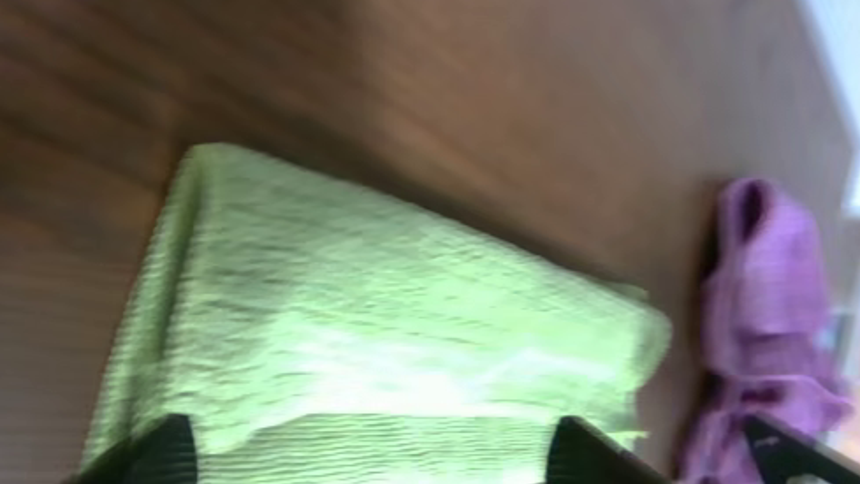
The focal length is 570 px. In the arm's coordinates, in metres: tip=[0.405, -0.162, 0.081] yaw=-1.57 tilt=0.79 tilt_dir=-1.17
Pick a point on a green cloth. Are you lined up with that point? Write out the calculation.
Green cloth: at (375, 349)
Going straight down, the gripper lands at: (168, 332)
Gap right in the picture: about 0.067 m
Gap up in the picture: about -0.018 m
Picture right, in the arm's axes = (cos(yaw), sin(yaw)) = (cos(-1.57), sin(-1.57)) = (0.001, -1.000)
Picture up, in the arm's axes = (-sin(yaw), cos(yaw)) = (1.000, 0.001)
Move = gap right * picture right + gap up * picture up = 0.067 * (0.001, -1.000) + (-0.018) * (1.000, 0.001) = (-0.018, -0.067) m
New position = tip + move = (0.405, -0.162) + (-0.018, -0.067) = (0.387, -0.229) m
Length of the move = sqrt((-0.018)^2 + (-0.067)^2) = 0.069 m
Lined up (within 0.02 m)? 0.069 >= 0.02, so no
